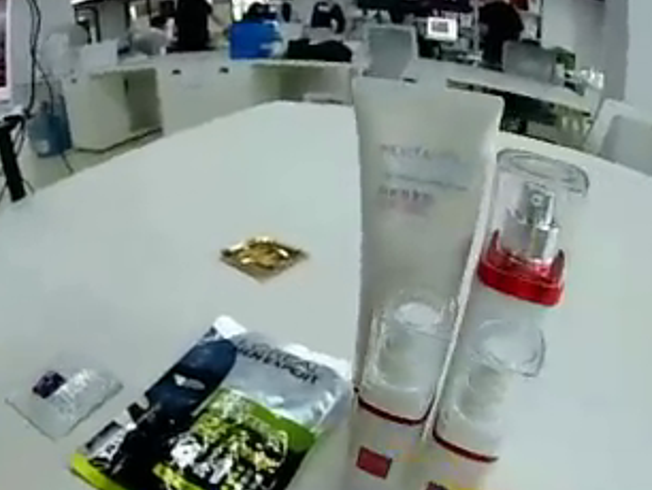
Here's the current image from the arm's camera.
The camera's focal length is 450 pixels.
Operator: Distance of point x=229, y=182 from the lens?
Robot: 0.62 metres.
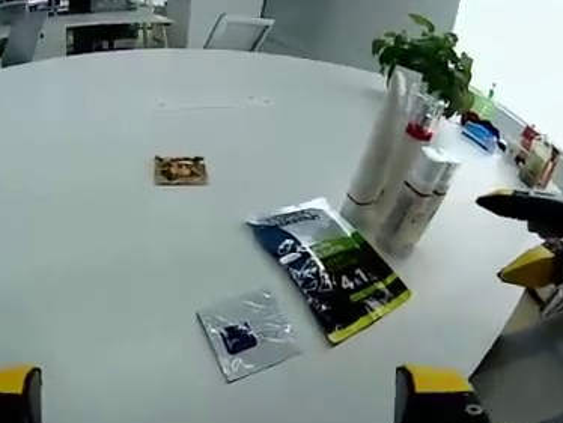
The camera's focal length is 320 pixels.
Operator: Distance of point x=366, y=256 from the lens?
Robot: 0.33 metres.
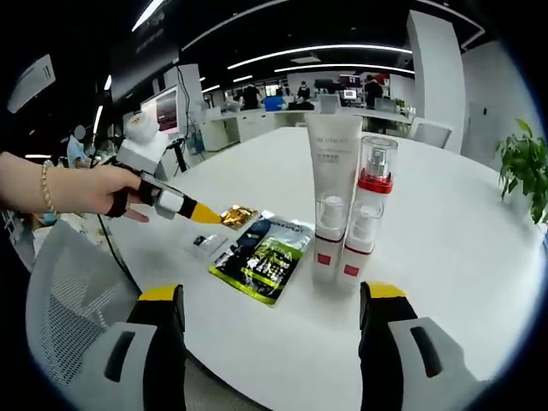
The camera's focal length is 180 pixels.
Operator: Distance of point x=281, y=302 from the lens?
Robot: 0.20 metres.
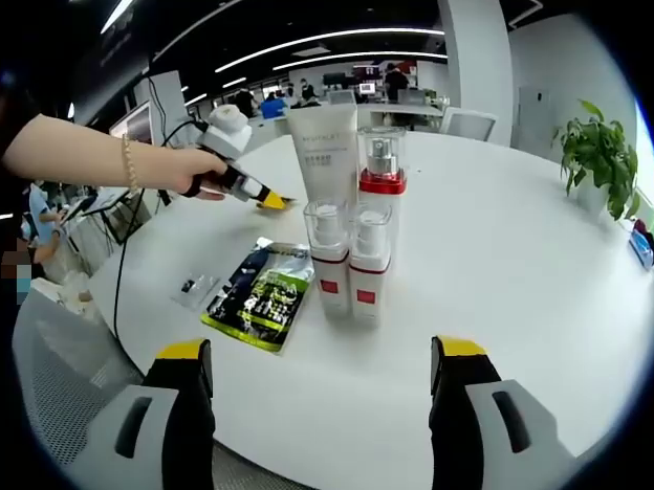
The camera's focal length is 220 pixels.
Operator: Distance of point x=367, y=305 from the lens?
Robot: 0.18 metres.
